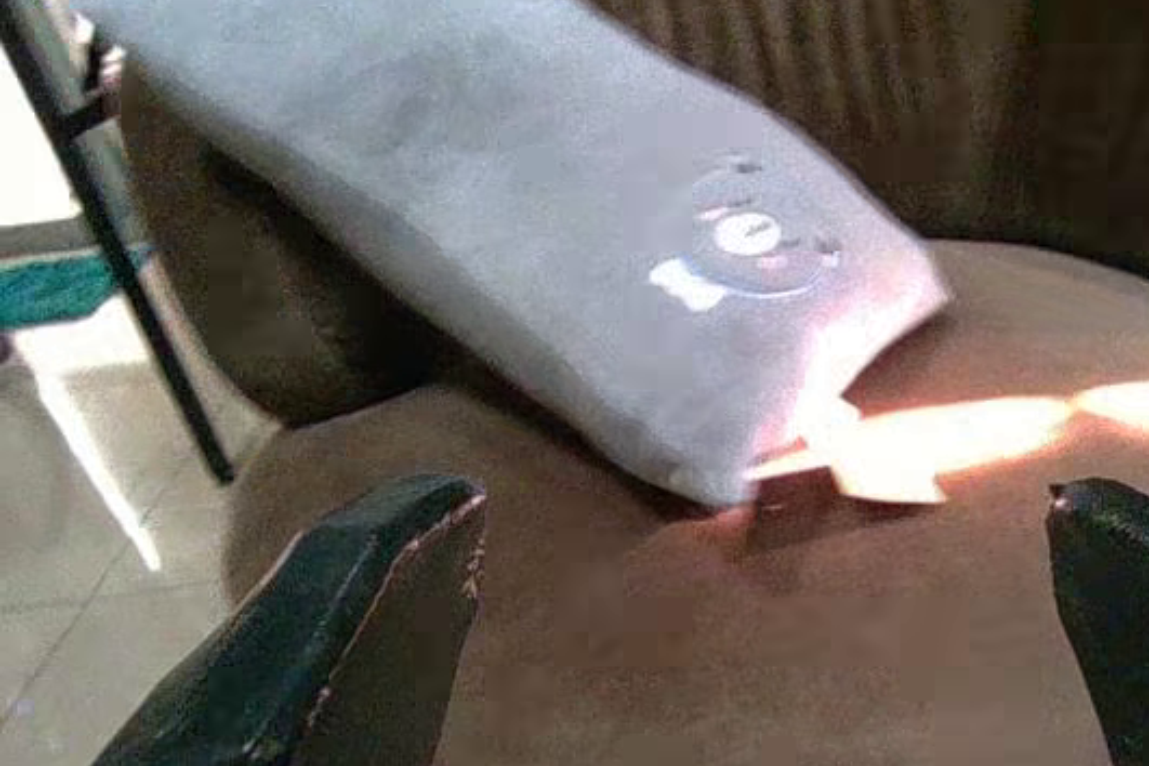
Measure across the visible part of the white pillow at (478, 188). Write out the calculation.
Actual span ≈ 18.4 cm
Edges: (396, 296), (607, 21)
Apparent span = √((607 - 396)² + (296 - 21)²) = 347 px
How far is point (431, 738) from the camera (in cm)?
8.9
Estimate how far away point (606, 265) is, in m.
0.381
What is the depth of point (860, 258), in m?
0.433
